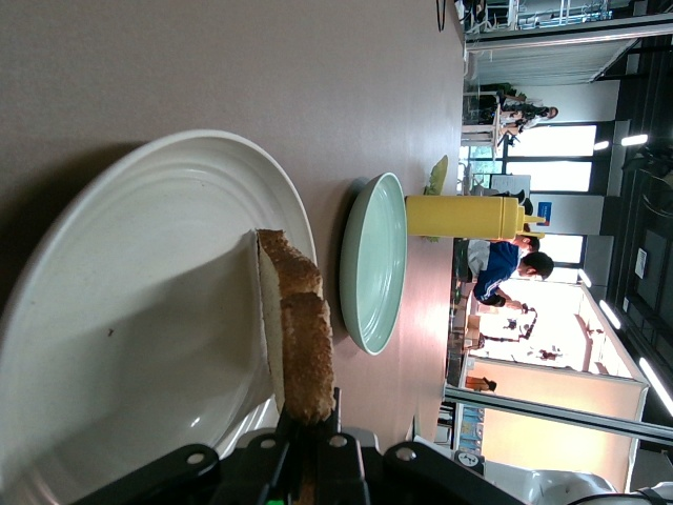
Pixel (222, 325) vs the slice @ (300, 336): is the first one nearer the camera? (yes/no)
No

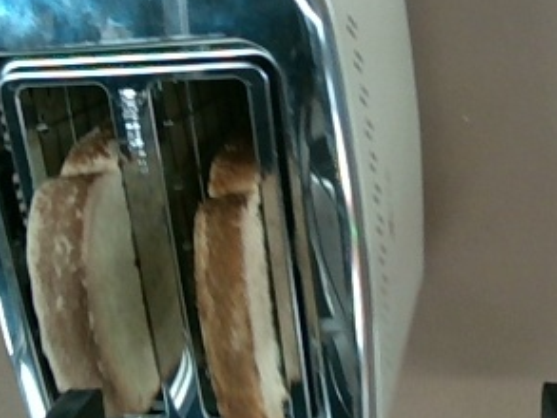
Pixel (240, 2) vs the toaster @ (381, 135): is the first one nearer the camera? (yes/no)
Yes

